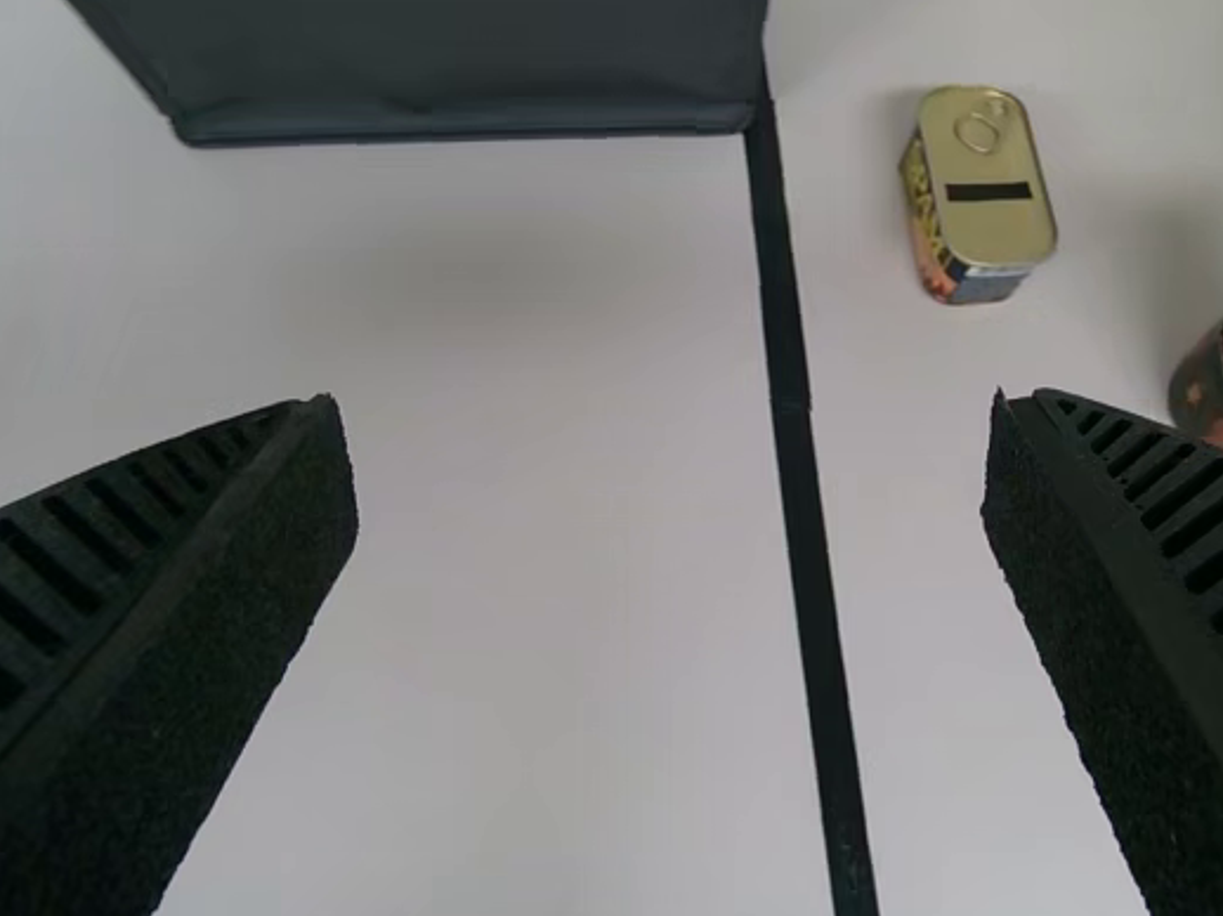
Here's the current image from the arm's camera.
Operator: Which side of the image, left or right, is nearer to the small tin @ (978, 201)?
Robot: right
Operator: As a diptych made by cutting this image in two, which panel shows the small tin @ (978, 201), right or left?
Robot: right
